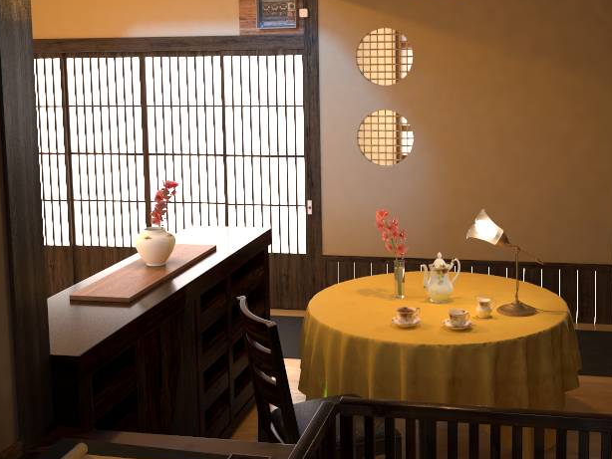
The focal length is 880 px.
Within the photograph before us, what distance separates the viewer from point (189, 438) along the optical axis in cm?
285

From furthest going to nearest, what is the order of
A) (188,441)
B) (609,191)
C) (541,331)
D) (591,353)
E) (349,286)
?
(609,191) → (591,353) → (349,286) → (541,331) → (188,441)

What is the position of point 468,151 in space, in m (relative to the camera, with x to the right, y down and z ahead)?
(1.18, -0.56, 6.32)

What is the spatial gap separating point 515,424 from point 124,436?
122 cm

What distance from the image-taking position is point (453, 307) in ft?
14.5

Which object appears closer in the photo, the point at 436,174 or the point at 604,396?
the point at 604,396

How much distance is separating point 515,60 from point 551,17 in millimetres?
384

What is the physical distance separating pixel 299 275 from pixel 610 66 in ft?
9.08

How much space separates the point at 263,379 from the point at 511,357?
1.14 meters

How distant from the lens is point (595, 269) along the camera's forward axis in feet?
20.5

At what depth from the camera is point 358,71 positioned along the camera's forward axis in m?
6.41

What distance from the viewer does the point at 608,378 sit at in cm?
529

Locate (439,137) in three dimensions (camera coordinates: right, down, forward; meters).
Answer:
(0.97, -0.67, 6.36)

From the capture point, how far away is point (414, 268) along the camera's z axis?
6593 millimetres

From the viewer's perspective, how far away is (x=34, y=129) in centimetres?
291

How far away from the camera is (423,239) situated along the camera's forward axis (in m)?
6.54

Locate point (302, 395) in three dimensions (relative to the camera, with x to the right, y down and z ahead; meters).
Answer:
(-0.02, 0.96, 5.21)

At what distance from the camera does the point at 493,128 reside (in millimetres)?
6245

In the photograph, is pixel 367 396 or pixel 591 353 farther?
pixel 591 353

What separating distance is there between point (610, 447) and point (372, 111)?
423cm

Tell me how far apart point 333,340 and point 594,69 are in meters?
3.08

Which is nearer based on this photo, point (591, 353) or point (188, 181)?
point (591, 353)

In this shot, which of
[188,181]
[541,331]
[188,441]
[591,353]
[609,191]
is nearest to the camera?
[188,441]
